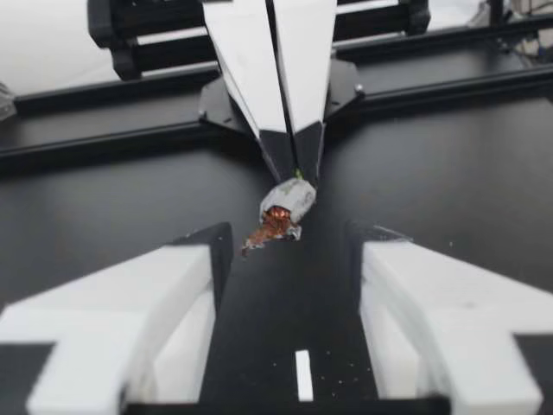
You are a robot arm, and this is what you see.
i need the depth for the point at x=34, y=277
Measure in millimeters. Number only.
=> 492
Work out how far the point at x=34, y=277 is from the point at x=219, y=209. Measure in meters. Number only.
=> 0.176
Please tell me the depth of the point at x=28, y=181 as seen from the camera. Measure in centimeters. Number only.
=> 63.4
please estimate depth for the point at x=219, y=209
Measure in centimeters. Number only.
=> 53.3
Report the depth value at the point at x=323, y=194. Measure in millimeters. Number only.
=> 527
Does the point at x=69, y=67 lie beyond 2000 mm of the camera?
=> No.
